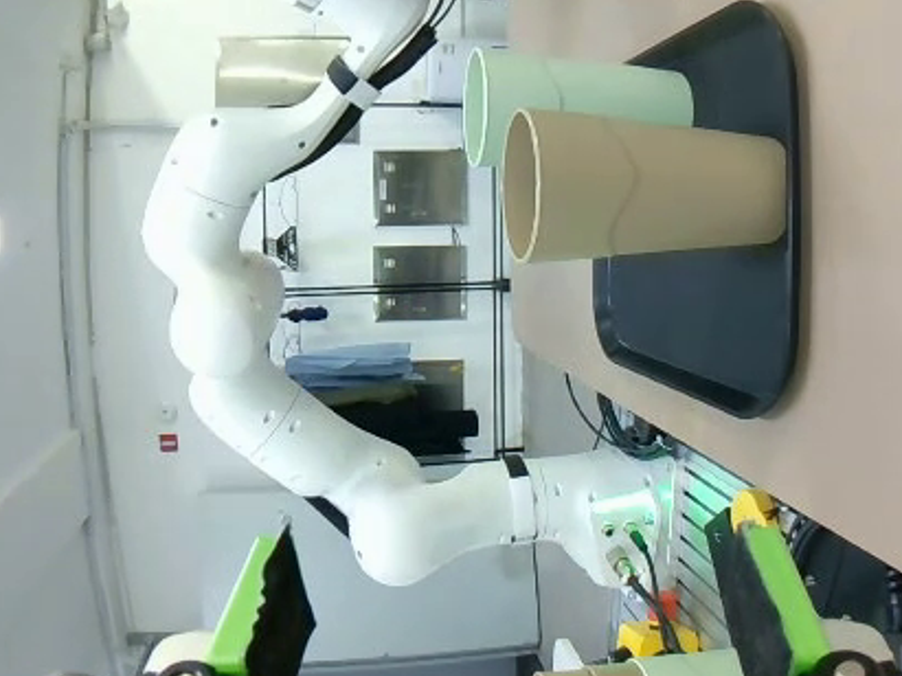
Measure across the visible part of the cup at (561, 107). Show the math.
True span ≈ 17.0 cm
Edge pixels: (464, 107), (692, 107)
Span in pixels = 692 - 464 = 228 px
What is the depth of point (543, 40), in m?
0.94
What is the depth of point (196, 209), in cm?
86.1
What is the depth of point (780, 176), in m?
0.44
